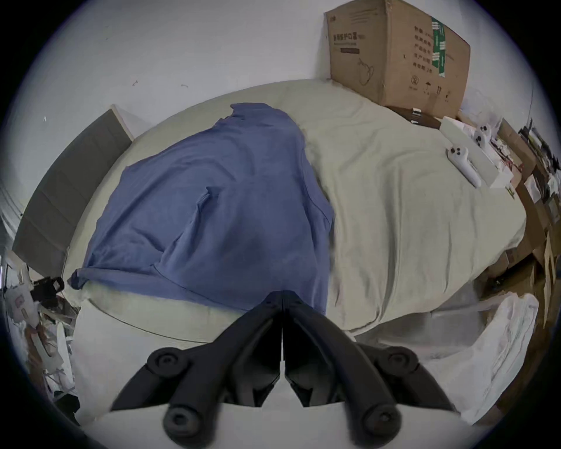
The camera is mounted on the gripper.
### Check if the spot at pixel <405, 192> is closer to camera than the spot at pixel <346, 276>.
No.

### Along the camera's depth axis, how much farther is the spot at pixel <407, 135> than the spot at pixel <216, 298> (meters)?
0.141 m.

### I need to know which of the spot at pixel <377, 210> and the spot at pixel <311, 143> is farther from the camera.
Looks like the spot at pixel <311, 143>.

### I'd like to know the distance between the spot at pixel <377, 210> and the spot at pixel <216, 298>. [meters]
I'd say 0.232 m.

